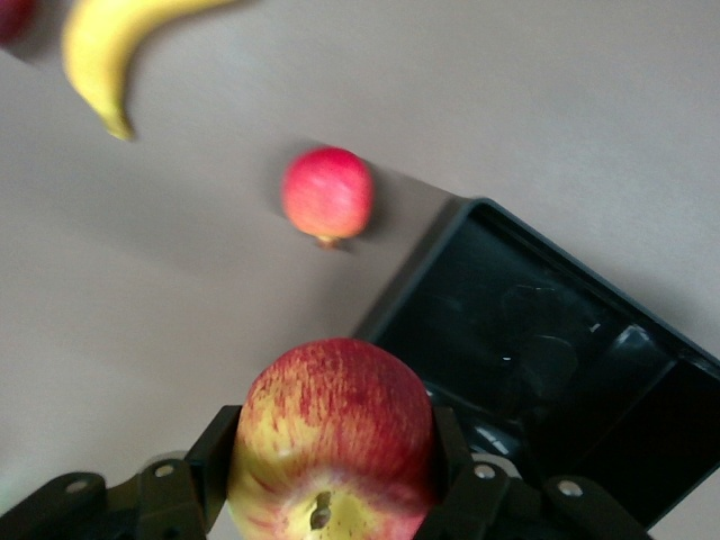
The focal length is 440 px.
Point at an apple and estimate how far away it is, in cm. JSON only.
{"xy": [335, 440], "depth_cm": 12.6}
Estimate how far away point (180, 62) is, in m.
0.383
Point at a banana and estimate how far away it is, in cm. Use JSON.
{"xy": [113, 45], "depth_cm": 35.2}
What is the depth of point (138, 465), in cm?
51.4
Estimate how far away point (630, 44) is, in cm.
36.9
